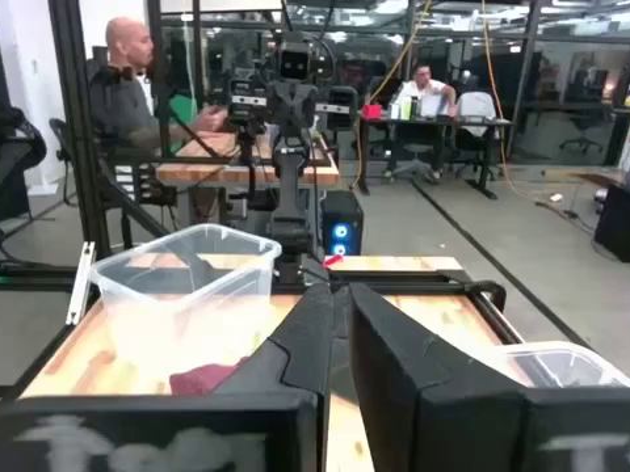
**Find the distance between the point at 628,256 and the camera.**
about 3.057 m

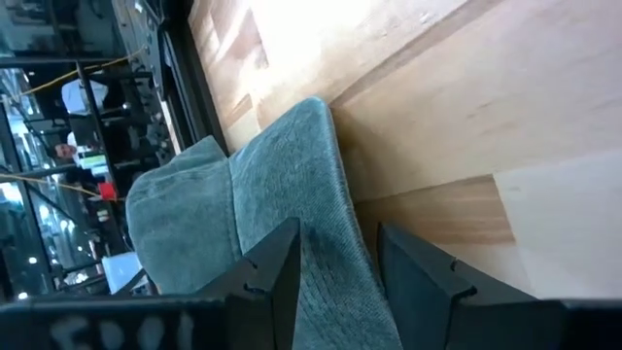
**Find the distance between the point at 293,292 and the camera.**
about 0.087 m

